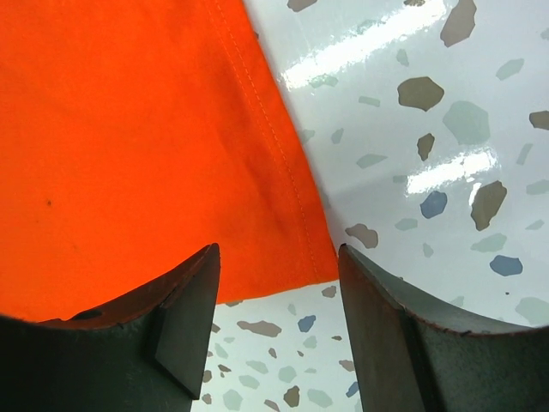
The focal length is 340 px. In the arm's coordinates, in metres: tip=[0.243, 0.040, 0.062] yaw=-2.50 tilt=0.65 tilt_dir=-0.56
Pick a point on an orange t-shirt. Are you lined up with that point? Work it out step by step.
Orange t-shirt: at (151, 149)
Where the gripper would land if lowered vertically: (302, 218)
Offset right in the image ≈ -0.095 m
Offset up in the image ≈ 0.038 m
Image right, in the arm's axes = (cos(yaw), sin(yaw)) = (cos(-2.50), sin(-2.50)) = (-0.801, -0.598)
Image up, in the arm's axes = (-sin(yaw), cos(yaw)) = (0.598, -0.801)
Move = offset right × image right + offset up × image up = -0.095 × (-0.801, -0.598) + 0.038 × (0.598, -0.801) = (0.099, 0.026) m
New position = tip + move = (0.243, 0.040) + (0.099, 0.026) = (0.342, 0.066) m
Length of the move = √(0.099² + 0.026²) = 0.102 m
Lined up (within 0.02 m)? 0.102 ≥ 0.02, so no
